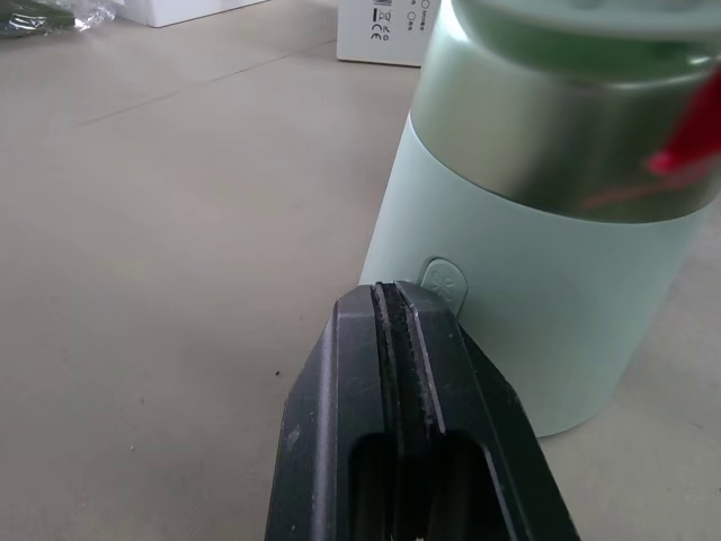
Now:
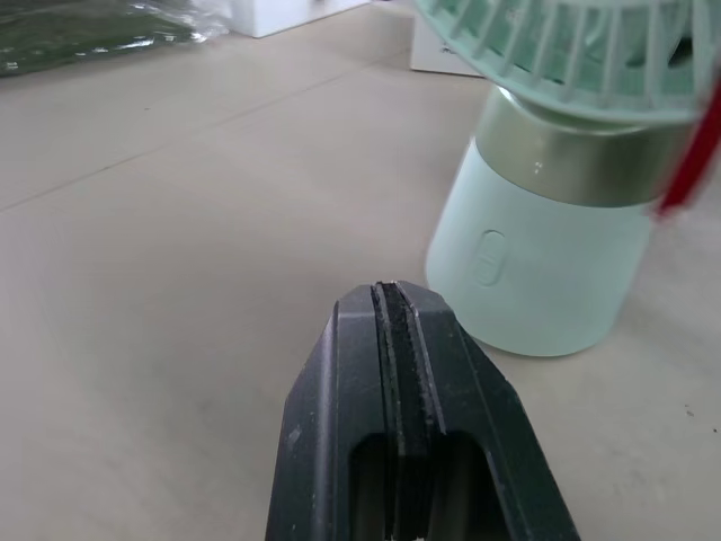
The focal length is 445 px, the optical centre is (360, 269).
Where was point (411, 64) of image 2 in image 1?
[337, 54]
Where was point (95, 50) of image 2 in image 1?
out of view
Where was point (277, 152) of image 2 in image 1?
[158, 158]
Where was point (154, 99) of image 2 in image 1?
[3, 95]
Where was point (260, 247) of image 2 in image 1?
[109, 291]
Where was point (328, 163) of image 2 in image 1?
[225, 170]
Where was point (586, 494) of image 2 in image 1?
out of view
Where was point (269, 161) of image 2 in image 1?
[145, 170]
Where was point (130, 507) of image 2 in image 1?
out of view
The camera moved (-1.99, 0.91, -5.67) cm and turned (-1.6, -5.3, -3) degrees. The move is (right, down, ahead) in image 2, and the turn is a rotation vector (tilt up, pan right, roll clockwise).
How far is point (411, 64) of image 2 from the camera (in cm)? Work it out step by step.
Match in image 1: (337, 54)
Lens distortion: small
Corrected for the turn = (337, 54) rotated by (1.6, 5.3, 3) degrees = (390, 38)
Disparity in y = 38 − 64 = -26 px
Pixels from centre = 38 − 269 = -231 px
Depth = (focal length × move down − pixels from centre × move ahead) ÷ disparity = (445 × 0.91 − (-231) × (-5.67)) ÷ (-26) = (404.95 − 1309.77) ÷ (-26) = -904.82 ÷ (-26) = 34.8 cm
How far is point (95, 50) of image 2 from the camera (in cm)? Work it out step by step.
Match in image 1: out of view, so can't triangulate
Estimated depth ≈ 32.5 cm
